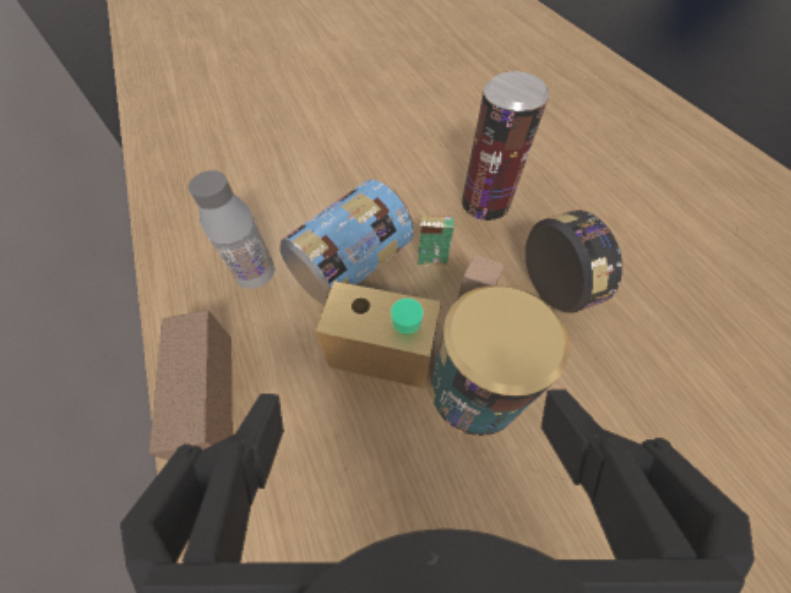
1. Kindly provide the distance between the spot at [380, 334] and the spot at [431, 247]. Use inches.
About 5 inches.
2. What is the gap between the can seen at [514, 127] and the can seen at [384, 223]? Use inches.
About 3 inches.
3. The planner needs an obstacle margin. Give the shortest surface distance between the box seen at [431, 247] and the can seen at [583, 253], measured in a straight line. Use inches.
About 3 inches.
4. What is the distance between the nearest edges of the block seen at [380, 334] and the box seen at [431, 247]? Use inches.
About 3 inches.
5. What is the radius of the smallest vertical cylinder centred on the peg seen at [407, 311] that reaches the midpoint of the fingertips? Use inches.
About 4 inches.
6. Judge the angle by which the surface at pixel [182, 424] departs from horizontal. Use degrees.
About 0 degrees.
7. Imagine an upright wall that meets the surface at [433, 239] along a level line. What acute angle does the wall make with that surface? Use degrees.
About 0 degrees.
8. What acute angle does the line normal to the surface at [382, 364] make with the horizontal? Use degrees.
About 0 degrees.
